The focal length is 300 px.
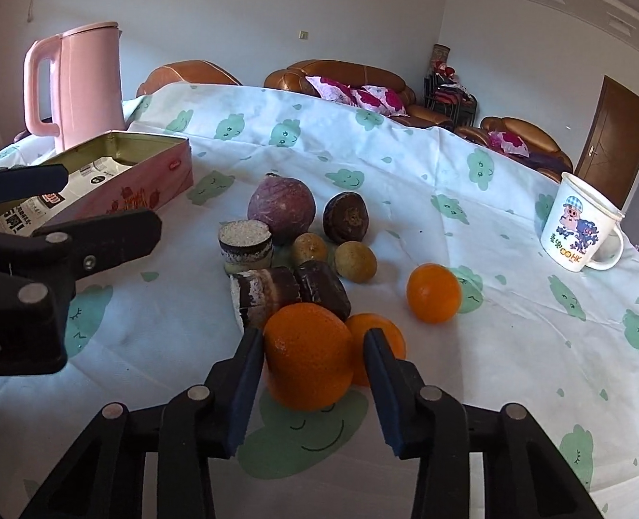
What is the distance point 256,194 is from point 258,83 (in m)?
2.765

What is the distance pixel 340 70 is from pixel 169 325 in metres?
3.133

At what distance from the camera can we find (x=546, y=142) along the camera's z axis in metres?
2.649

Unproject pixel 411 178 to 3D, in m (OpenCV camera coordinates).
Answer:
(0.122, -0.107, 0.368)

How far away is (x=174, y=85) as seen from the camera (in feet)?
1.409

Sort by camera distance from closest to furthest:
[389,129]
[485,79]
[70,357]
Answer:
[70,357], [389,129], [485,79]

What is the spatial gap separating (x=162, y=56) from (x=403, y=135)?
2.354 m

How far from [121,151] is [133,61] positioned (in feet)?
7.200

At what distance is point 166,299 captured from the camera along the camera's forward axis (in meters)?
0.161

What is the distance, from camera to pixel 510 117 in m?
2.981

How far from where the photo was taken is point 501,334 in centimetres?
17.6

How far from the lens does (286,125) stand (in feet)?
1.318

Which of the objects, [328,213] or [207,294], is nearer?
[207,294]

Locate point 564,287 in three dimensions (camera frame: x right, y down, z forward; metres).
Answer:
(0.267, 0.030, 0.239)

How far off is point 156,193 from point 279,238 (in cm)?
12.7

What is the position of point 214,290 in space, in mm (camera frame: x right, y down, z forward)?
(-65, 19, 175)

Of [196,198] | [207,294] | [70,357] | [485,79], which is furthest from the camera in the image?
[485,79]

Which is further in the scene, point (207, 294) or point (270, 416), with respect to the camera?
point (207, 294)

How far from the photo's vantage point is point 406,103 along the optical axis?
3149 millimetres

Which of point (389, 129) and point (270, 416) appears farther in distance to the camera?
point (389, 129)

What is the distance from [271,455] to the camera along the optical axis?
10.5 centimetres

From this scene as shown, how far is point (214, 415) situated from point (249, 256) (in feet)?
0.376

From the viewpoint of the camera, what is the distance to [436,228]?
27.2 centimetres
